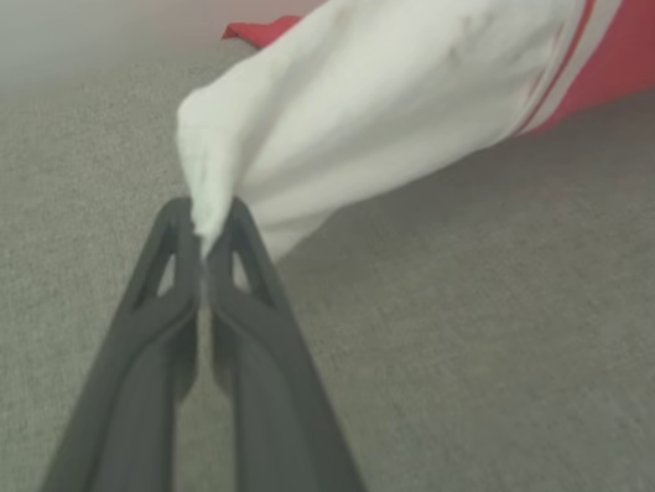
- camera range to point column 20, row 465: 6.6 inches
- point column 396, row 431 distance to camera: 7.2 inches
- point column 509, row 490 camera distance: 6.9 inches
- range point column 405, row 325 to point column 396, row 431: 1.4 inches
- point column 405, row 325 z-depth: 8.0 inches
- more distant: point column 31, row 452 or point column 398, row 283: point column 398, row 283
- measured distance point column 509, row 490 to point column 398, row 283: 2.7 inches
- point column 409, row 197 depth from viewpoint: 9.3 inches
